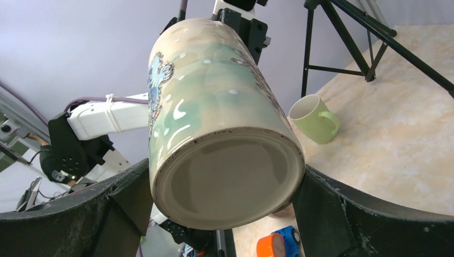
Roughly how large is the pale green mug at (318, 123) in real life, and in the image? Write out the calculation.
True size ≈ 12.0 cm
Endpoints: (298, 101), (332, 138)
Size in the image = √((332 − 298)² + (138 − 101)²) = 50 px
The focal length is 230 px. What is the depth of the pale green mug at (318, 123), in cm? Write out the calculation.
Depth = focal length × true size / size in the image = 230 × 12.0 / 50 = 55.2 cm
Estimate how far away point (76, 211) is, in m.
0.068
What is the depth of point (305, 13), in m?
0.695
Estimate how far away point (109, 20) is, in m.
0.654
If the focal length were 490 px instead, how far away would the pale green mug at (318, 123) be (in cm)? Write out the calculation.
Depth = focal length × true size / size in the image = 490 × 12.0 / 50 = 117.6 cm
